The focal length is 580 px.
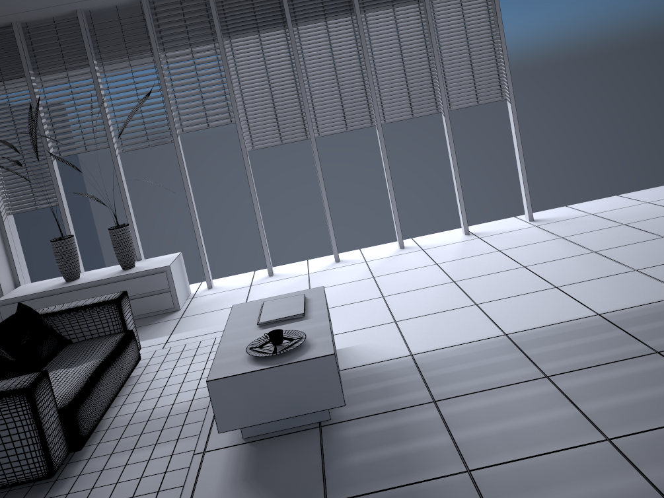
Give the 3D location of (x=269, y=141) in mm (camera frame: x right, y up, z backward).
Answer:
(-664, 1133, -6075)

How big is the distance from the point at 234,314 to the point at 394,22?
3647 mm

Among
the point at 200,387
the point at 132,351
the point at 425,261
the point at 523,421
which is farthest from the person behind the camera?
the point at 425,261

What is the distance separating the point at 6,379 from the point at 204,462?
112 cm

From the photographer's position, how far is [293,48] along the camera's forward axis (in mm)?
5765

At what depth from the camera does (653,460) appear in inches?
93.0

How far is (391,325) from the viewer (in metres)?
4.24

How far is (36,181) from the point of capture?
19.8 ft

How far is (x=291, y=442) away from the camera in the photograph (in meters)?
3.02

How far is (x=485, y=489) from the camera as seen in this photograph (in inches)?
94.6

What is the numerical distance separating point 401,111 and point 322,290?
2.82 meters

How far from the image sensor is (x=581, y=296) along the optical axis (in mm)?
4055

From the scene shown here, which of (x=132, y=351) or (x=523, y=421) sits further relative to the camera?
(x=132, y=351)

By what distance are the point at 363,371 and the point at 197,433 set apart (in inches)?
39.8

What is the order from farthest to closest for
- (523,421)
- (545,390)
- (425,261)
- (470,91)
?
(470,91) → (425,261) → (545,390) → (523,421)

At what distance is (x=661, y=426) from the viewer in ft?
8.35

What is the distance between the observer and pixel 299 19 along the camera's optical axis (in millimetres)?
5834

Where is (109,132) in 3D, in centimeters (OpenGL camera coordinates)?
(-227, 119, -584)

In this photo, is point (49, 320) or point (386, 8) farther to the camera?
point (386, 8)

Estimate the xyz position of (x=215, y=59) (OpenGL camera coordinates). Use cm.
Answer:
(-121, 195, -586)

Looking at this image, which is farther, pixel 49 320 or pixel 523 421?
pixel 49 320

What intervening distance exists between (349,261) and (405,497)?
12.7 ft

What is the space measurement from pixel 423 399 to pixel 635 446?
102 cm
